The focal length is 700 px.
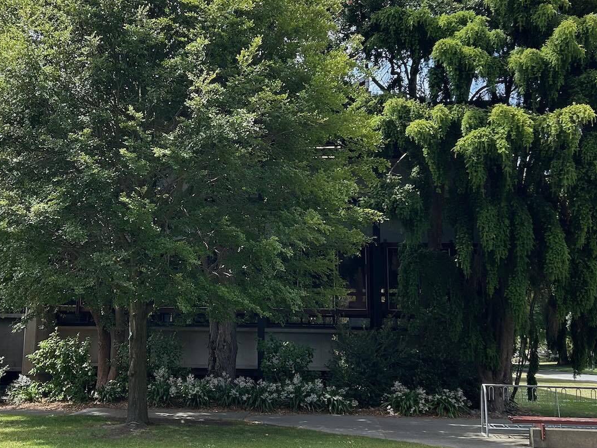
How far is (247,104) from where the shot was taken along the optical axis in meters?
12.5

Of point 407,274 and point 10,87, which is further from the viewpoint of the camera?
point 407,274

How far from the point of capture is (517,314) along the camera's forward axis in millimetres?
17226

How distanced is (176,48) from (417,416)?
10393mm

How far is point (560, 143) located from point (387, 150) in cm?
436

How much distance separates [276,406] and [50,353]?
20.0 ft

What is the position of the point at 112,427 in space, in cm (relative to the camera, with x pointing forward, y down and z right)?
(1381, 401, -370)

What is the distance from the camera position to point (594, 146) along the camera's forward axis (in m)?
16.8

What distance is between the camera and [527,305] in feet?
58.7

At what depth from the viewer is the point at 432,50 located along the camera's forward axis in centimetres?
1733

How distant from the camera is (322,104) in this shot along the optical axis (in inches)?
531

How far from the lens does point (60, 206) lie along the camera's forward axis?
11.6 meters

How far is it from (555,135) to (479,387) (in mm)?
6953

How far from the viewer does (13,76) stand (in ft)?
39.7

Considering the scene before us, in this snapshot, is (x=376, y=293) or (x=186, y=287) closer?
(x=186, y=287)

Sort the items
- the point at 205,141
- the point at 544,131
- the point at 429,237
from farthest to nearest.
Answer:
the point at 429,237 → the point at 544,131 → the point at 205,141

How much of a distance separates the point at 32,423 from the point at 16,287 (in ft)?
9.43

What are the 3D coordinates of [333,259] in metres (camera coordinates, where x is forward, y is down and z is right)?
(16.28, 0.79, 0.78)

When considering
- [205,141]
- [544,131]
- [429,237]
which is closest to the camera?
[205,141]

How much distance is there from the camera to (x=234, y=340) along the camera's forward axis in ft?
63.5

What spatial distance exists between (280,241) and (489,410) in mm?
8089

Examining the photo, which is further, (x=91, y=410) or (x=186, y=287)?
(x=91, y=410)

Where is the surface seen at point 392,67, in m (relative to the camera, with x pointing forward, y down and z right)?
(19.52, -4.30, 2.54)
